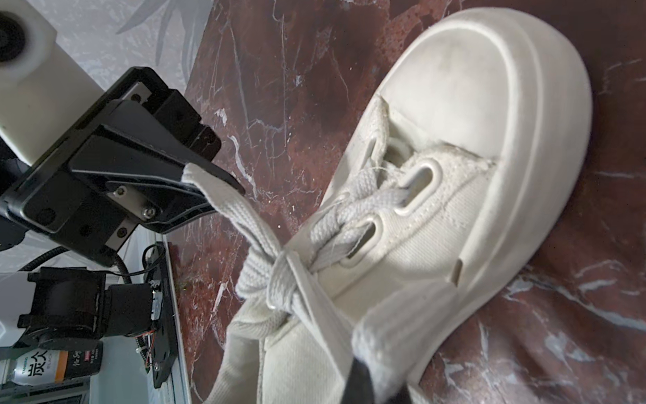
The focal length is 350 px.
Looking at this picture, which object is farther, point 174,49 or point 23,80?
point 174,49

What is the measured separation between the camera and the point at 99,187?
0.644 feet

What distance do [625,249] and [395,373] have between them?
98 millimetres

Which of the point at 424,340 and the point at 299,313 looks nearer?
the point at 424,340

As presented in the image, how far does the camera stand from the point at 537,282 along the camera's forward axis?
13.7 cm

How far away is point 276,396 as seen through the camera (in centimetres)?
15.3

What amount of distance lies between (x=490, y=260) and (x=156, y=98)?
21.6 centimetres

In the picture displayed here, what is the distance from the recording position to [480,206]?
0.12 meters

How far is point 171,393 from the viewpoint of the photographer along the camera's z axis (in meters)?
0.48

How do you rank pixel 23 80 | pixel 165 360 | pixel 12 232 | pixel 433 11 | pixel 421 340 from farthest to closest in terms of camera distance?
pixel 165 360
pixel 12 232
pixel 433 11
pixel 23 80
pixel 421 340

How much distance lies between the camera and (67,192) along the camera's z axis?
0.19 m

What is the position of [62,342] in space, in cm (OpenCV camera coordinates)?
(-29.5, 14.8, 47.3)

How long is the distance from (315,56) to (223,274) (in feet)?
0.78

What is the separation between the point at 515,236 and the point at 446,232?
0.084 feet

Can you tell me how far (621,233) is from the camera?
0.11 metres

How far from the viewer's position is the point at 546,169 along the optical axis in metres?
0.11

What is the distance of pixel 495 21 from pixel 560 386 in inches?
5.08

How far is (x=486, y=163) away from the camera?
0.365ft

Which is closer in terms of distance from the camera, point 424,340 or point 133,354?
point 424,340

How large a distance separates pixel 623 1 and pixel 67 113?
25.8cm

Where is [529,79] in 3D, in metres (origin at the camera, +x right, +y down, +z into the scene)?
(0.068, -0.037, 0.104)

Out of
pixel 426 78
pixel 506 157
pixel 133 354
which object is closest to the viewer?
pixel 506 157

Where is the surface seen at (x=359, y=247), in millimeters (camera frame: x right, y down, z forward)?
(16, 17, 144)
